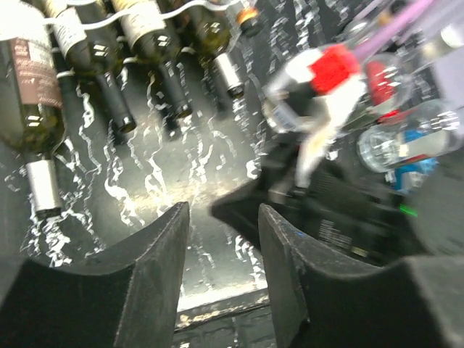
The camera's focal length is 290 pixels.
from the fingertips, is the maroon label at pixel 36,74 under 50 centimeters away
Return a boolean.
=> True
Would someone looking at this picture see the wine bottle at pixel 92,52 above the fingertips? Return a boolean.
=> True.
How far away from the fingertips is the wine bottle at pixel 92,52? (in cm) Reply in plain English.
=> From the end effector fingertips to the wine bottle at pixel 92,52 it is 32.9 centimeters.
